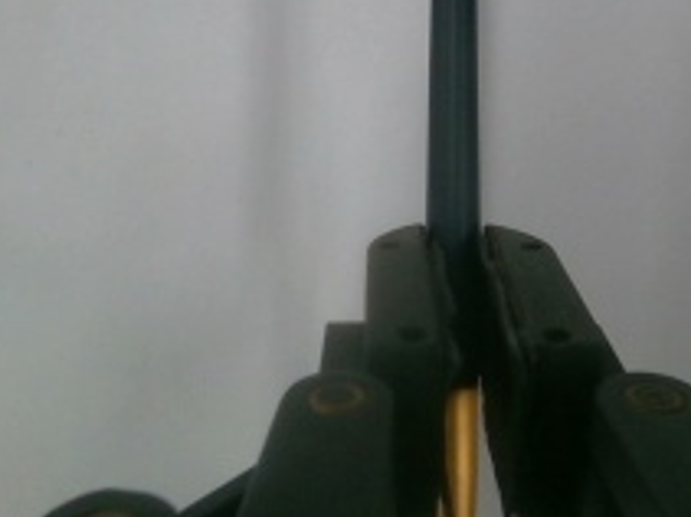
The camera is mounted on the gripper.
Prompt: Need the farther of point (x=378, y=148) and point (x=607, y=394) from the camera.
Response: point (x=378, y=148)

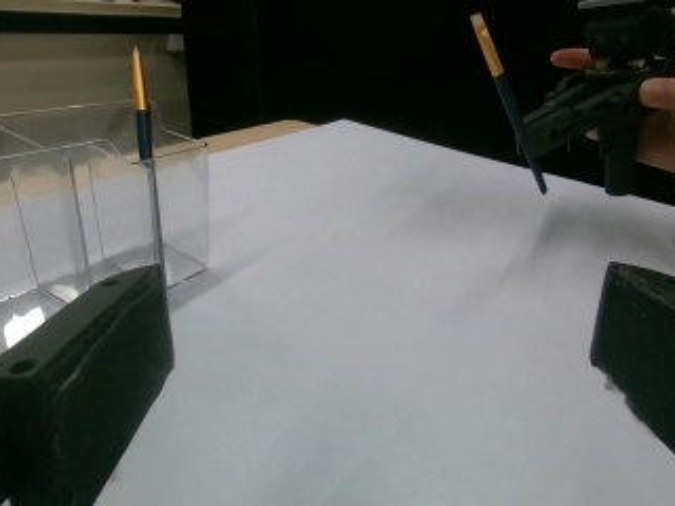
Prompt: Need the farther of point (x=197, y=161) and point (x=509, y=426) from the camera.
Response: point (x=197, y=161)

